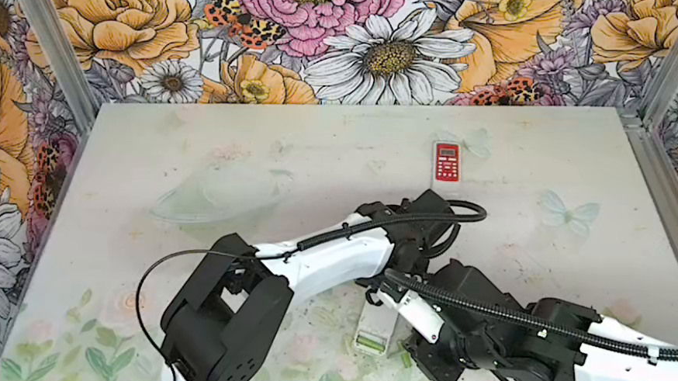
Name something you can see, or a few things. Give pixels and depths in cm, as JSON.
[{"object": "red white remote control", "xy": [446, 154], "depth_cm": 115.3}]
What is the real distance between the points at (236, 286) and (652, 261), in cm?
77.4
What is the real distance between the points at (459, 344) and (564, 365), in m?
0.15
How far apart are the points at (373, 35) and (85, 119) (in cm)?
63.6
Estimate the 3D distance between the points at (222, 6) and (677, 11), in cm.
84.7
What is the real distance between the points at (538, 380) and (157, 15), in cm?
90.3
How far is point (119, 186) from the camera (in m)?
1.12
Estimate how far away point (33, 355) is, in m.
0.91
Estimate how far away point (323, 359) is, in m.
0.91
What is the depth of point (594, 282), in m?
1.00
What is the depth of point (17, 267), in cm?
102.0
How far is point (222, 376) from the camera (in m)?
0.53
